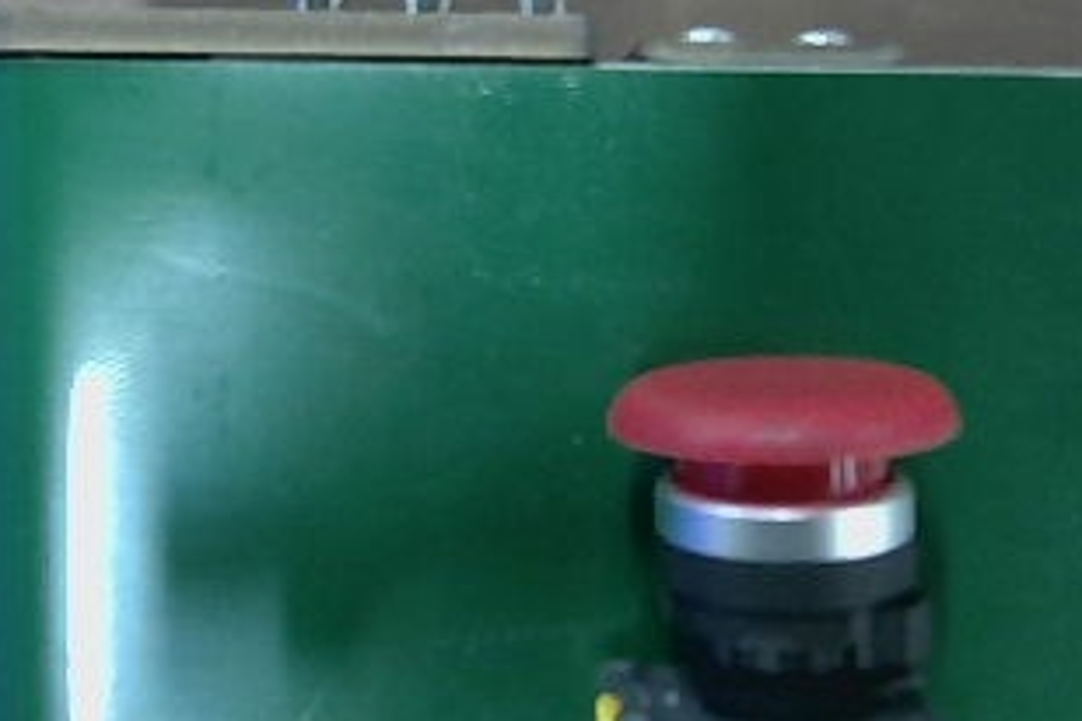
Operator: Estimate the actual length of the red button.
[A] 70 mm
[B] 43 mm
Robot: [B] 43 mm
